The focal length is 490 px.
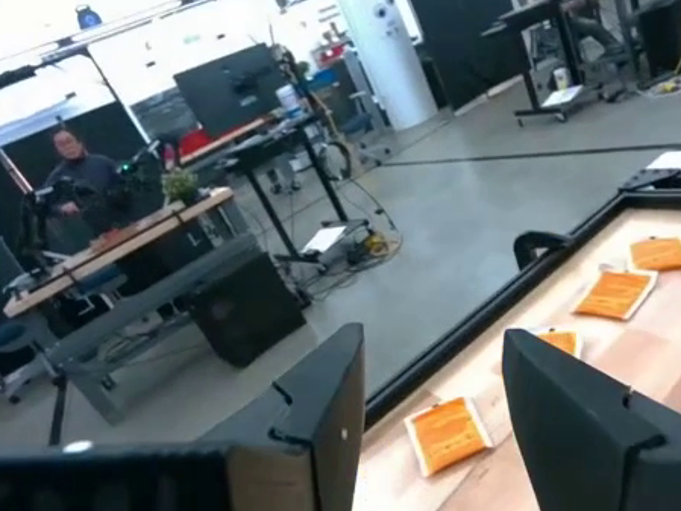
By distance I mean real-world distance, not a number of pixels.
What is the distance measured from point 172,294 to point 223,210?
0.618 m

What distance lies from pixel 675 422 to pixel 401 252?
3.085 m

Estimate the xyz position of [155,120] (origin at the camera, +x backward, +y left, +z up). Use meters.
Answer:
(-4.265, 1.518, 1.119)

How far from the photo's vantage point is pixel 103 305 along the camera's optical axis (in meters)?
3.418

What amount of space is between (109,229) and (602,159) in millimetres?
3175

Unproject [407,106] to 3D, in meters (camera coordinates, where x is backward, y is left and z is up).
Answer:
(-5.320, -0.735, 1.618)

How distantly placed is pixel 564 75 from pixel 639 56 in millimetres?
590

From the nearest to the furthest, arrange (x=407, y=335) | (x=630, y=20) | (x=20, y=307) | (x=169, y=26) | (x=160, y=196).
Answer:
(x=407, y=335)
(x=20, y=307)
(x=160, y=196)
(x=630, y=20)
(x=169, y=26)

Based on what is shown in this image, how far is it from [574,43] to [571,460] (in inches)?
184.19

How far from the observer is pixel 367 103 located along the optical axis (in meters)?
5.383

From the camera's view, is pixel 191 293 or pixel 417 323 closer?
pixel 417 323

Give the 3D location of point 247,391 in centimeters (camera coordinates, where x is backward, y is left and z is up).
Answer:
(-260.7, 47.3, -71.0)

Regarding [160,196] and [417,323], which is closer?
[417,323]

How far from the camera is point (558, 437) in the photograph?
75 millimetres

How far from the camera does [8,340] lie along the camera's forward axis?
3897mm

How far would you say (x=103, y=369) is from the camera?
3168 millimetres

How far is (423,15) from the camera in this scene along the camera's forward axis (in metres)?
4.526

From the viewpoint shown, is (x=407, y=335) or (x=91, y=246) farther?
(x=91, y=246)

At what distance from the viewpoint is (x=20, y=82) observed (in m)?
3.987

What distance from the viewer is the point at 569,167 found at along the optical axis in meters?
3.168

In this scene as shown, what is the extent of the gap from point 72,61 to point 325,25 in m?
2.356

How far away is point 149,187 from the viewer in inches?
125.02

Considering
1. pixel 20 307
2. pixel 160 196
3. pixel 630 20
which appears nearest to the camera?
pixel 20 307
